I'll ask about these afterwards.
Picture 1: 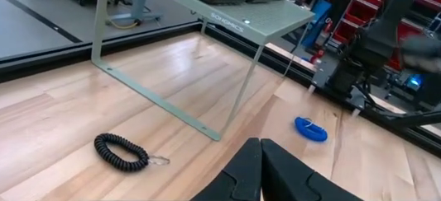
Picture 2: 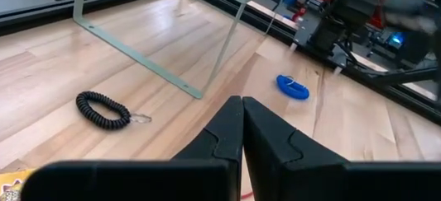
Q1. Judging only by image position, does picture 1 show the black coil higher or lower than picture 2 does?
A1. lower

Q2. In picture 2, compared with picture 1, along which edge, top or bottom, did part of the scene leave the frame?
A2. top

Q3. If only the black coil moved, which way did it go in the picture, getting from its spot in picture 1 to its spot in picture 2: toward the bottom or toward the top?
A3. toward the top

